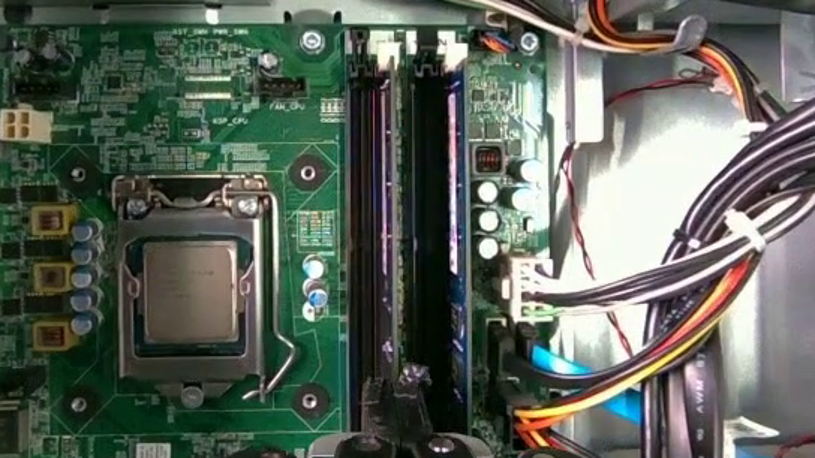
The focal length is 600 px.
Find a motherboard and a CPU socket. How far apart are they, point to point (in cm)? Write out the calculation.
Motherboard: pixel (164, 237), depth ≈ 19.0 cm
CPU socket: pixel (194, 244), depth ≈ 19.1 cm
Offset in the image plane ≈ 1.0 cm
Depth offset = 19.1 - 19.0 = 0.1 cm
Total distance = √(offset in the image plane² + depth offset²) = √(1.0² + 0.1²) = 1.0 cm
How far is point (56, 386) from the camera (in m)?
0.193
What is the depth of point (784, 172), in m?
0.146
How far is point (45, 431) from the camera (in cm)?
19.3
